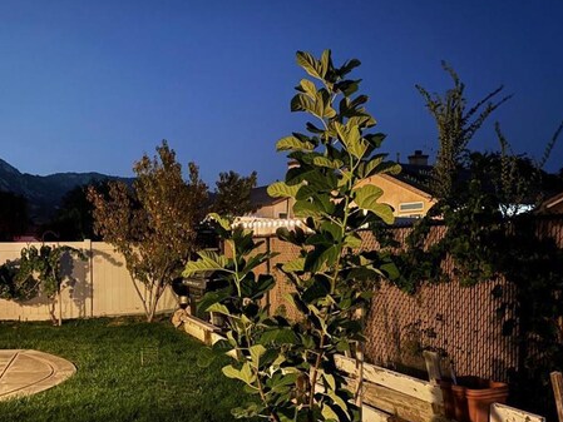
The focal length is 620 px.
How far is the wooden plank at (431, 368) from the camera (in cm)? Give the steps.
Edge pixels: (428, 350), (435, 383)
Actual size ≈ 29.7 cm
Size in the image = √((435 - 428)² + (383 - 350)²) = 34 px
Depth = focal length × actual size / size in the image = 620 × 29.7 / 34 = 541.6 cm
